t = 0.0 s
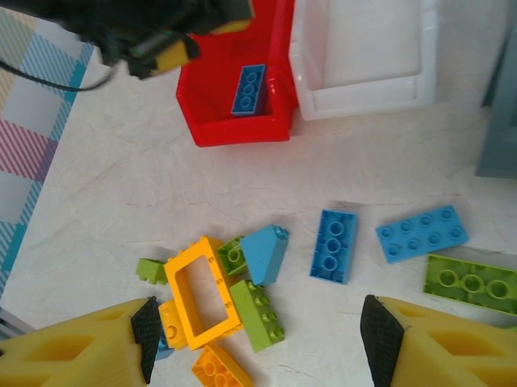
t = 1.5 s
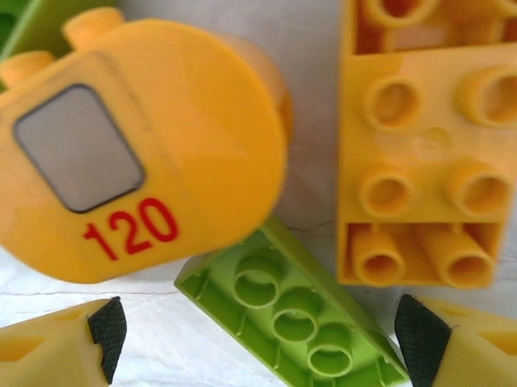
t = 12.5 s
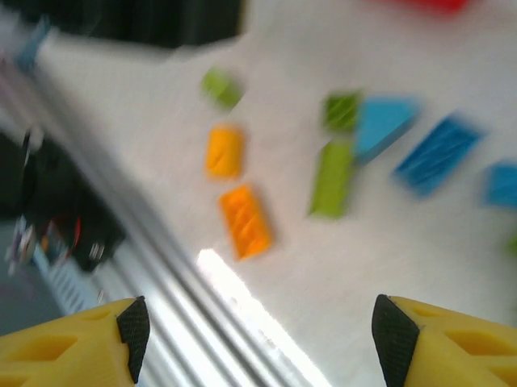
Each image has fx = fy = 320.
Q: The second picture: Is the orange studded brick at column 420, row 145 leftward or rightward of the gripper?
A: Right.
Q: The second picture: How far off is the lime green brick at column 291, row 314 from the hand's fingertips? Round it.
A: 1 centimetre.
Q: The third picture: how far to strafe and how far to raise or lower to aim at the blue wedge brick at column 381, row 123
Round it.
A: 10 centimetres to the right, 1 centimetre up.
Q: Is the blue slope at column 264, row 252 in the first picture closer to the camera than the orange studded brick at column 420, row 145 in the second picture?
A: No.
